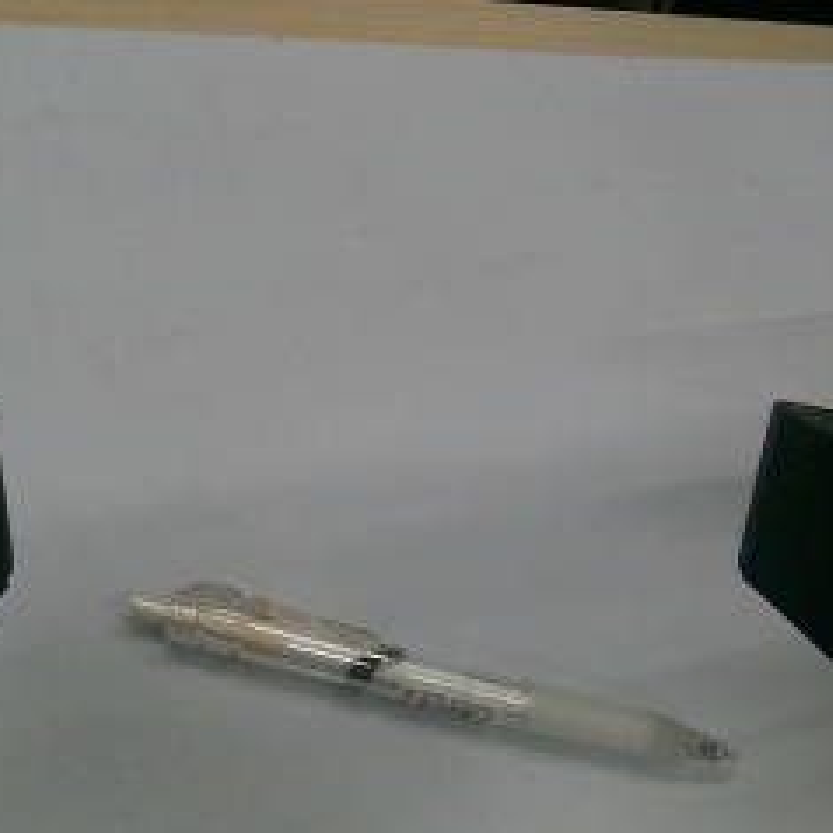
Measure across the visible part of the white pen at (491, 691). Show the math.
True span ≈ 15.2 cm
Edges: (138, 598), (737, 756)
Span in the image = √((737 - 138)² + (756 - 598)²) = 619 px
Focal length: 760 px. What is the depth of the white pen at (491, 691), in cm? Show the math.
Distance = focal length × true span / span in the image = 760 × 15.2 / 619 = 18.7 cm
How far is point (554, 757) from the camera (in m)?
0.179
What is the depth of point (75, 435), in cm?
20.6
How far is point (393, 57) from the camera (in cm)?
36.7
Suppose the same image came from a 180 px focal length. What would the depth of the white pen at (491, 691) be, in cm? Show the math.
Distance = focal length × true span / span in the image = 180 × 15.2 / 619 = 4.4 cm
